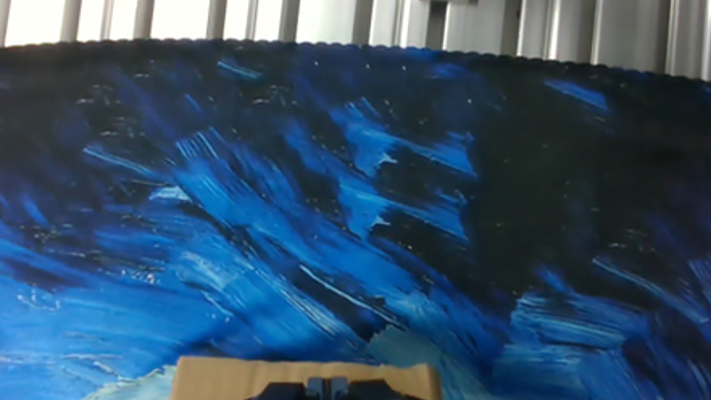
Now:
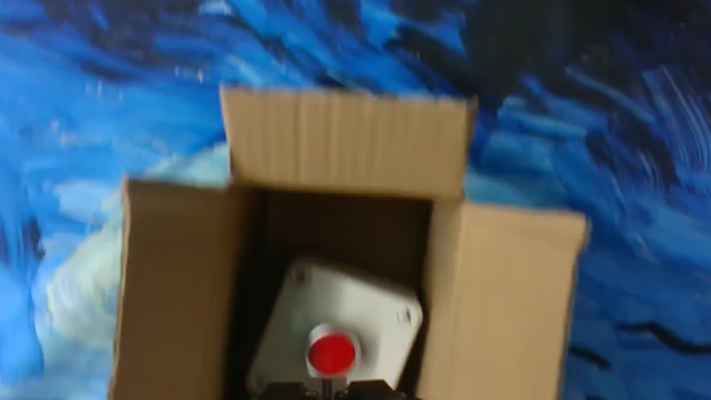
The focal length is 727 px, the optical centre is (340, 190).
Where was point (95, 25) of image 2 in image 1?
[29, 219]
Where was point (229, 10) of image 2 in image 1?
[185, 196]
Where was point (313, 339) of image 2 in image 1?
out of view
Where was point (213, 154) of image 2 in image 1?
[163, 375]
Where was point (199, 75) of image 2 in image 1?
[149, 276]
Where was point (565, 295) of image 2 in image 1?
out of view
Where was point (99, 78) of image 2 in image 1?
[33, 283]
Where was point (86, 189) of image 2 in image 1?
out of view
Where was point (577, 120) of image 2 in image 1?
[611, 323]
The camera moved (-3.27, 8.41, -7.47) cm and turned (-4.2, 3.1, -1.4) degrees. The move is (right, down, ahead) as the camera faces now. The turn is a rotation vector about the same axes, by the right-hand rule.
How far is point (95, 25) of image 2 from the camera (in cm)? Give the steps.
In image 1: (29, 219)
Lens distortion: small
Without the rotation = (29, 219) rotated by (4.2, -3.1, 1.4) degrees = (-19, 157)
Disparity in y = 157 - 25 = 132 px
Pixels from centre = 157 - 190 = -33 px
Depth = (focal length * move down - pixels from centre * move ahead) / disparity = (727 * 8.41 - (-33) * (-7.47)) / 132 = (6114.07 - 246.51) / 132 = 5867.56 / 132 = 44.5 cm
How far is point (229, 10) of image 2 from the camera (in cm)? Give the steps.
In image 1: (185, 196)
Lens distortion: small
Without the rotation = (185, 196) rotated by (4.2, -3.1, 1.4) degrees = (143, 138)
Disparity in y = 138 - 10 = 128 px
Pixels from centre = 138 - 190 = -52 px
Depth = (focal length * move down - pixels from centre * move ahead) / disparity = (727 * 8.41 - (-52) * (-7.47)) / 128 = (6114.07 - 388.44) / 128 = 5725.63 / 128 = 44.7 cm
